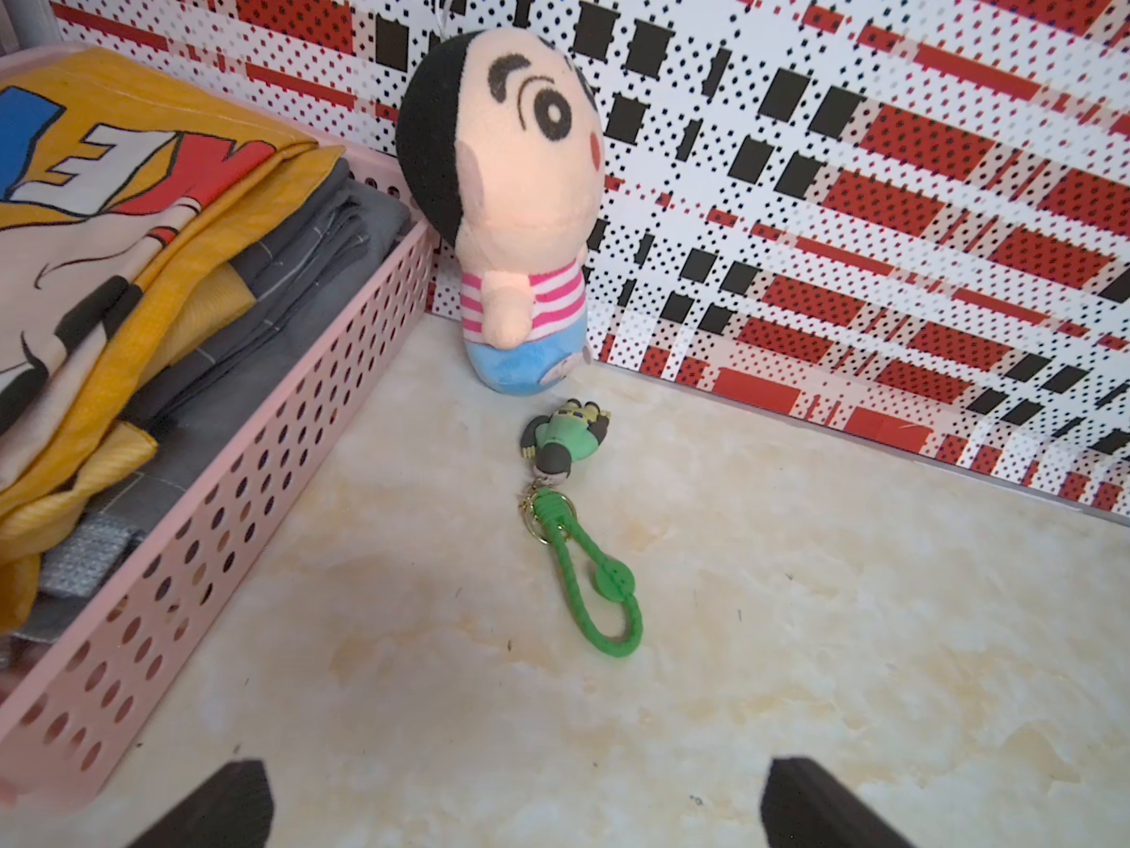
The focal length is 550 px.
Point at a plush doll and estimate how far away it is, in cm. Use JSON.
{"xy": [499, 116], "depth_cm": 23.8}
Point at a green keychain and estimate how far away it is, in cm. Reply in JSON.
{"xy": [563, 436], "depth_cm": 31.8}
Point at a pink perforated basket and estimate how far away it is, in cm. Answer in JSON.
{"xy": [24, 725], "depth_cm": 13.8}
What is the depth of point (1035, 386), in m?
0.416
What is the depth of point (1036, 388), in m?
0.417
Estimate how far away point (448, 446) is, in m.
0.321
